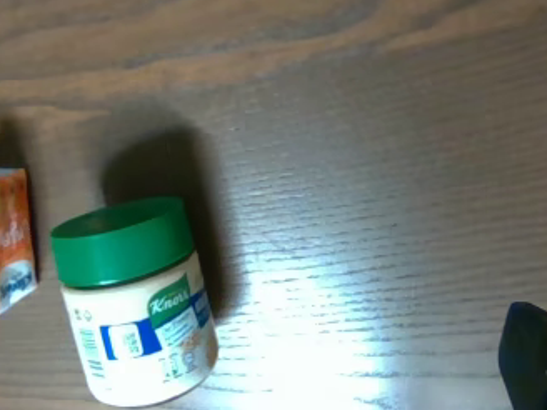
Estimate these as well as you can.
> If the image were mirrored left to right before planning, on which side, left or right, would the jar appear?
right
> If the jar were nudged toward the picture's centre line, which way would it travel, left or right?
right
